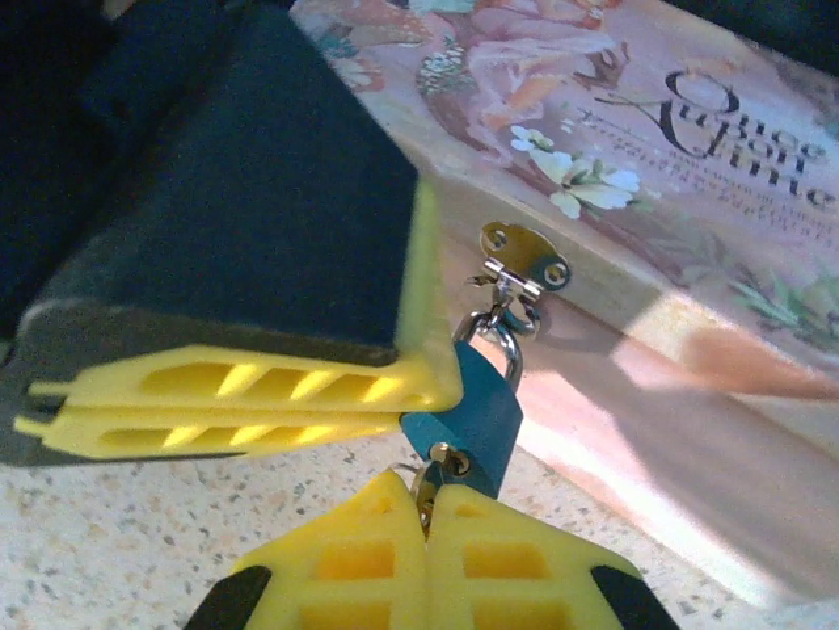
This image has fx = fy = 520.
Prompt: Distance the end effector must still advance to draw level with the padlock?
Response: 0.7 cm

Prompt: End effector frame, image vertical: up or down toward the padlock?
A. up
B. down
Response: A.

